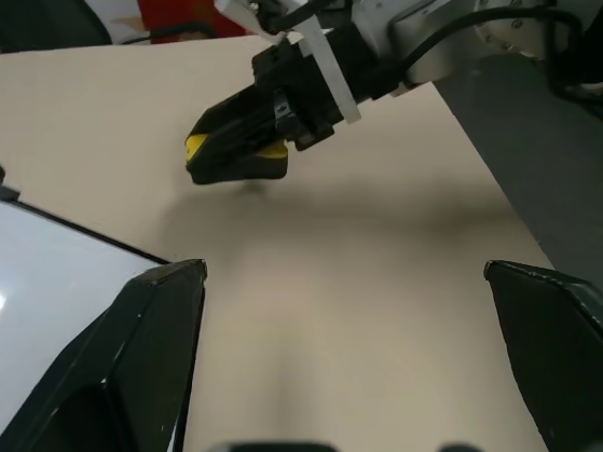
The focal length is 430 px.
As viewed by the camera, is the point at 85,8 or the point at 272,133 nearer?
the point at 272,133

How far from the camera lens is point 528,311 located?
0.08 m

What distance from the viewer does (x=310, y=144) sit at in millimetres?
271

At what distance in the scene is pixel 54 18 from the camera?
92.1 cm

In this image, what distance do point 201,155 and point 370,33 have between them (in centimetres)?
12.1

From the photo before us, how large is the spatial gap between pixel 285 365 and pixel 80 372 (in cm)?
15.6

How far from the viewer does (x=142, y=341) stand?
0.07 metres

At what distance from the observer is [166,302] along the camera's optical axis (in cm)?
7.7

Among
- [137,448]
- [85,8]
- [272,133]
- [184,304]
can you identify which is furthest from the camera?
[85,8]

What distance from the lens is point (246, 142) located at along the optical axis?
0.26 meters

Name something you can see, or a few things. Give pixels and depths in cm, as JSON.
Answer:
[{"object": "eraser", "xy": [194, 144], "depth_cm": 28.3}]

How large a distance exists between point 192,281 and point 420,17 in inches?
7.54

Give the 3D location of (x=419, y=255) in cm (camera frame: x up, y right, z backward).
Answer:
(-1.8, 7.1, -25.5)

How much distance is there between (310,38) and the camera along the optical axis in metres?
0.21

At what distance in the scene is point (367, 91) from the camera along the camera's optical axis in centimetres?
24.2

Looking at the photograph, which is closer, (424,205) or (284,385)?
(284,385)

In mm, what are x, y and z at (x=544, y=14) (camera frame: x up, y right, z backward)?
(103, 117, -203)

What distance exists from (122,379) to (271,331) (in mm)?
163
